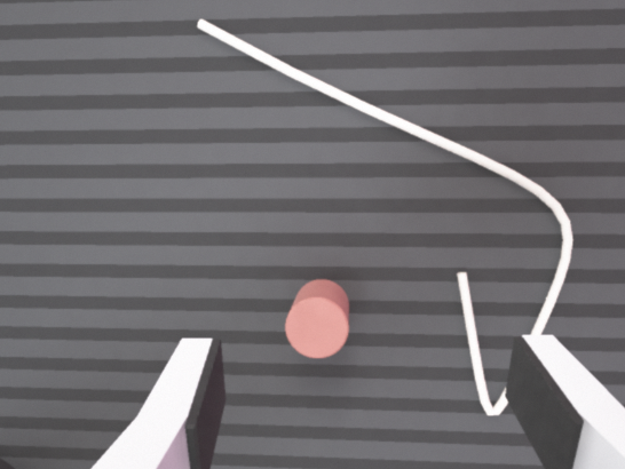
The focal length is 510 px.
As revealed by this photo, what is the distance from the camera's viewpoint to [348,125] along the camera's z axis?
36.6cm

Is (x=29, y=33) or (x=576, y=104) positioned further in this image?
(x=29, y=33)

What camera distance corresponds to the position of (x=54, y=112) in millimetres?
381

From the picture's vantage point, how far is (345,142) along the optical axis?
1.205 ft

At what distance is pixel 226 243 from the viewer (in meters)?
0.383

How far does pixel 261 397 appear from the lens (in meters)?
0.395

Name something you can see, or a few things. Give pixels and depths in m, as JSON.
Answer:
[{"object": "cylinder", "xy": [318, 319], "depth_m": 0.325}]

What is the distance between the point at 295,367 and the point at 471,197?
0.599 ft

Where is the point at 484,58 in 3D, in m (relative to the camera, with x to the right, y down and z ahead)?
(0.119, -0.122, 0.353)

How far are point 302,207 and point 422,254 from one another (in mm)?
95

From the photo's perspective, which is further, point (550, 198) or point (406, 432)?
point (406, 432)

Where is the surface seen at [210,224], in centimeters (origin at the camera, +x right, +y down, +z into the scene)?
(-7.7, -0.7, 38.2)

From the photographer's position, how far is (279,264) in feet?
1.252

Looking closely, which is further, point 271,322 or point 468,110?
point 271,322

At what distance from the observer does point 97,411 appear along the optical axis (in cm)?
40.7

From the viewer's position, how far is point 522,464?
386 millimetres

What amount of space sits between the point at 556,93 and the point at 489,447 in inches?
10.44

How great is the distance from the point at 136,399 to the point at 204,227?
0.495 feet
